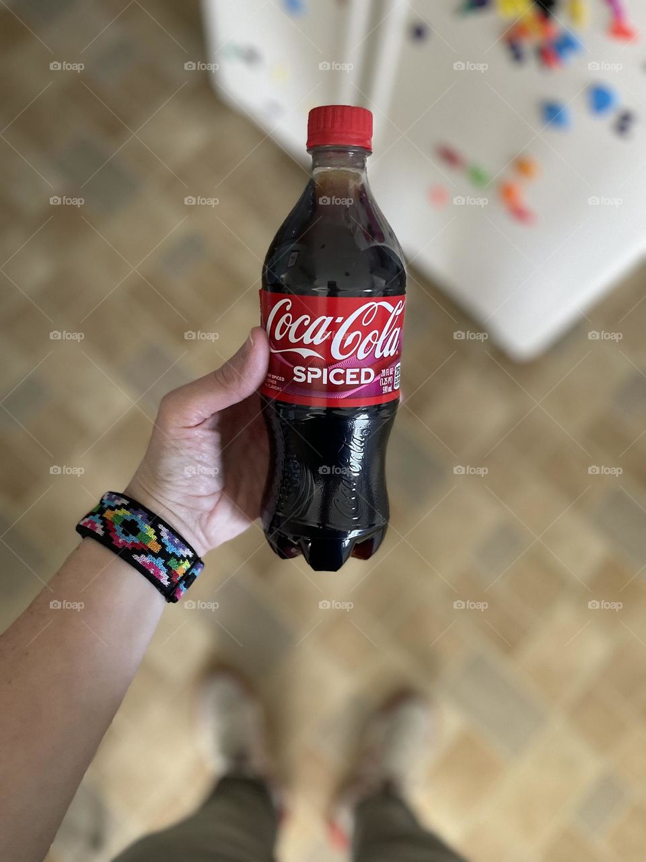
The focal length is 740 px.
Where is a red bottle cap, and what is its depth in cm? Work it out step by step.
Position in the image: (339, 126)
Edge pixels: (307, 126), (371, 128)
Size in the image = √((371 − 307)² + (128 − 126)²) = 64 px
Actual size ≈ 3.0 cm
Distance = focal length × actual size ÷ size in the image = 740 × 3.0 ÷ 64 = 34.7 cm
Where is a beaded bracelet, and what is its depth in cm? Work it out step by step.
Position in the image: (143, 543)
Edge pixels: (95, 506), (192, 581)
Size in the image = √((192 − 95)² + (581 − 506)²) = 123 px
Actual size ≈ 6.7 cm
Distance = focal length × actual size ÷ size in the image = 740 × 6.7 ÷ 123 = 40.3 cm
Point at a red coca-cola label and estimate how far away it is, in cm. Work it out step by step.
Position in the image: (332, 349)
Edge pixels: (270, 344), (400, 354)
Size in the image = √((400 − 270)² + (354 − 344)²) = 130 px
Actual size ≈ 6.2 cm
Distance = focal length × actual size ÷ size in the image = 740 × 6.2 ÷ 130 = 35.3 cm
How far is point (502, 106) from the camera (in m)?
0.44
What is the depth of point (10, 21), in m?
0.56
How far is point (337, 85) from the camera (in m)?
0.48
